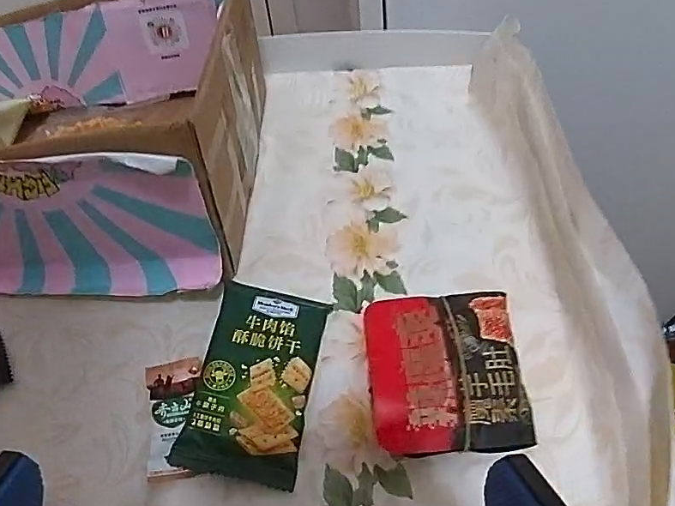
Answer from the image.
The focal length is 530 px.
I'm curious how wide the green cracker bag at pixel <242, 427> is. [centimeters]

4.6 cm

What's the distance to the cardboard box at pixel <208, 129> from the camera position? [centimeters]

20.8 cm

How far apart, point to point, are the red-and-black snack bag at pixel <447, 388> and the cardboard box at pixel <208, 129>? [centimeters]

14.4 cm

